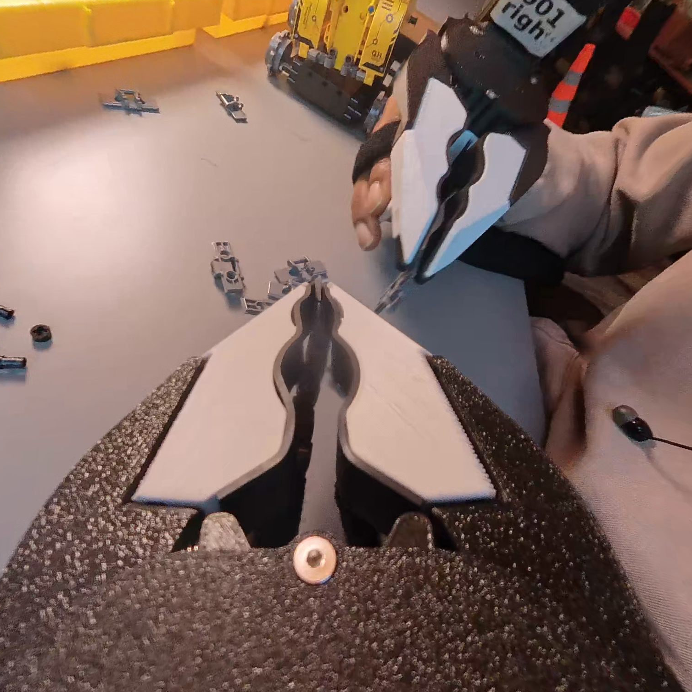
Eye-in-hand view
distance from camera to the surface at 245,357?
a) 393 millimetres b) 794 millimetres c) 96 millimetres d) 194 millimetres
c
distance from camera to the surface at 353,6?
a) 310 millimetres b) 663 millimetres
a
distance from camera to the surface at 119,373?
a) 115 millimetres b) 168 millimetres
b
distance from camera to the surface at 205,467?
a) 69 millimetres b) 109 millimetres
a
